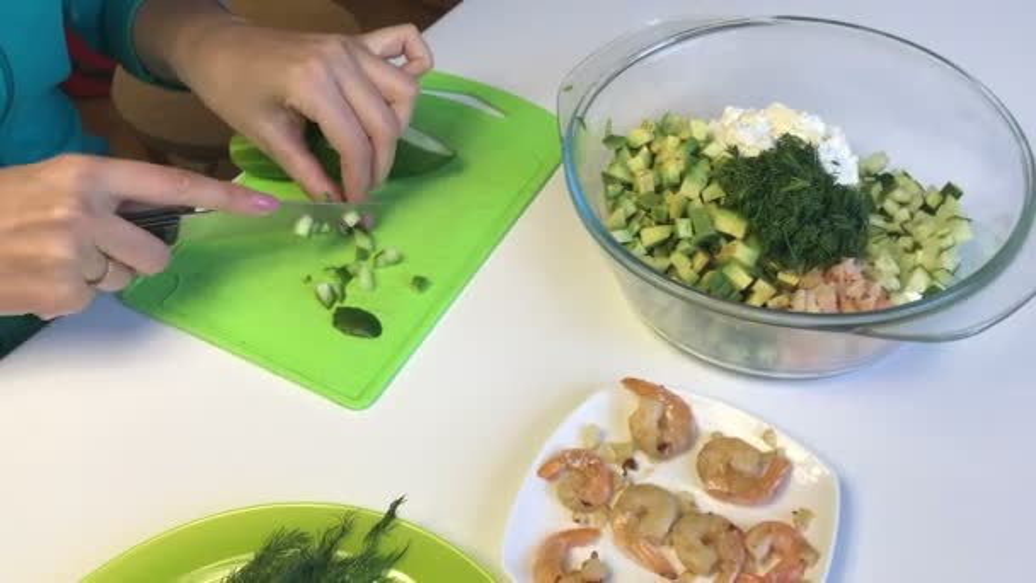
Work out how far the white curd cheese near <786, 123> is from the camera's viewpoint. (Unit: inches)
Maybe 35.3 inches.
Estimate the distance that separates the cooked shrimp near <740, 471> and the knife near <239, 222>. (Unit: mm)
roughly 341 millimetres
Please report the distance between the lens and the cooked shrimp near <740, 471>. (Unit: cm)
About 78.8 centimetres from the camera.
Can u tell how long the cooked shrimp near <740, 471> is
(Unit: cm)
That's around 4.6 centimetres.
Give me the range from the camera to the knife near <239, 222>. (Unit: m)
Its depth is about 0.916 metres.
